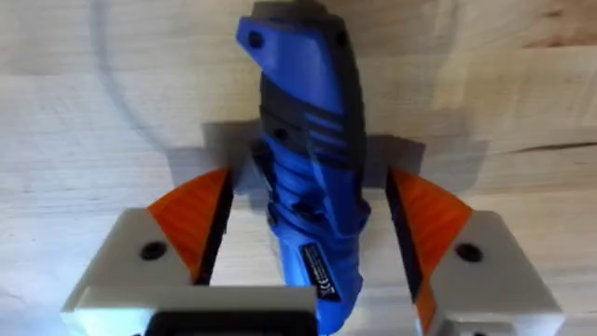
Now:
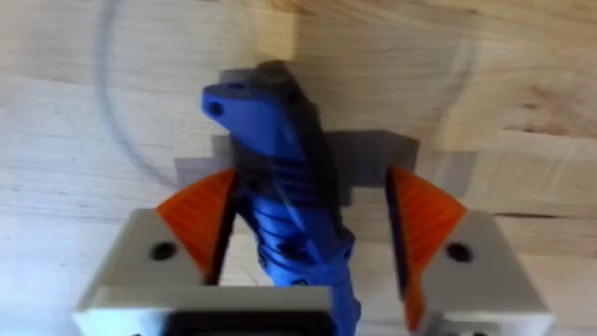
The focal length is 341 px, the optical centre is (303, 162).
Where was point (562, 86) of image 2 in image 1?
out of view
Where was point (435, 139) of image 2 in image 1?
[444, 73]
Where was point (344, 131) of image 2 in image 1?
hidden
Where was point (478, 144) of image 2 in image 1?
[496, 70]
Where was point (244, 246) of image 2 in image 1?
[259, 220]
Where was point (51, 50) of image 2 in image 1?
[21, 42]
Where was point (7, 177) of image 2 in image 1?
[15, 180]
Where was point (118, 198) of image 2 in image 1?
[123, 187]
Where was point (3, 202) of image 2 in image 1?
[18, 205]
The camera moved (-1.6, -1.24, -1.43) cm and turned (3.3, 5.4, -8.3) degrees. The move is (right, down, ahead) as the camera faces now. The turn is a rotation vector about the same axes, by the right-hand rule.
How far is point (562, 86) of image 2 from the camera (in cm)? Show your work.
Match in image 1: out of view, so can't triangulate
Depth by eye ≈ 18.6 cm
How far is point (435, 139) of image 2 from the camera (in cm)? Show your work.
Match in image 1: (444, 73)
Lens distortion: small
Without the rotation = (444, 73) rotated by (-3.3, -5.4, 8.3) degrees = (416, 114)
Parallax in y = 114 − 139 = -25 px
Pixels from centre = 114 − 162 = -48 px
Depth = (focal length × move down − pixels from centre × move ahead) ÷ parallax = (341 × (-1.24) − (-48) × (-1.43)) ÷ (-25) = (-422.84 − 68.64) ÷ (-25) = -491.48 ÷ (-25) = 19.7 cm
